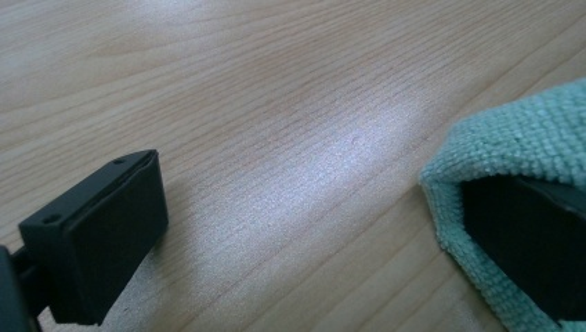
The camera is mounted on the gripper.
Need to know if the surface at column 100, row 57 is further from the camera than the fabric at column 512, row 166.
Yes
